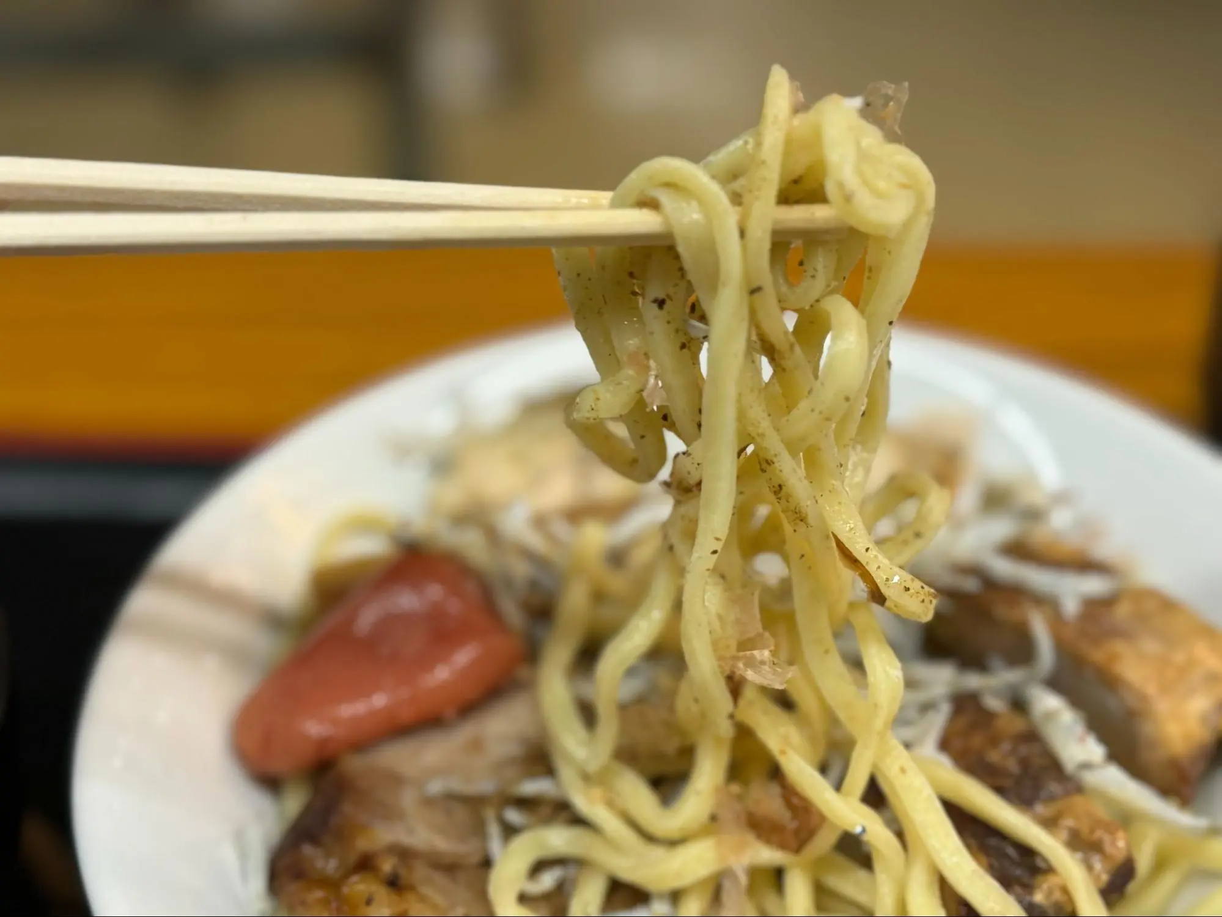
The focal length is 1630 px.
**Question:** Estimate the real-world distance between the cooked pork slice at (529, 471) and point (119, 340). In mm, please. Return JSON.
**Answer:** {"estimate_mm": 135}

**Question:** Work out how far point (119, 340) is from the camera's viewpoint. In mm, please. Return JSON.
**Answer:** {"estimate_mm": 436}

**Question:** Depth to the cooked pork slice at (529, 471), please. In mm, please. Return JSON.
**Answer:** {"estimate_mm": 371}

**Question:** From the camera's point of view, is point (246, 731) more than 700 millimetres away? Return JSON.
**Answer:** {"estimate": false}

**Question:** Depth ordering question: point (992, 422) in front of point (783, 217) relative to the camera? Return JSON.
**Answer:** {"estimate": false}

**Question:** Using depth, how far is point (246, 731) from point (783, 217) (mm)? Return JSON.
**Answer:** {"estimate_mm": 140}

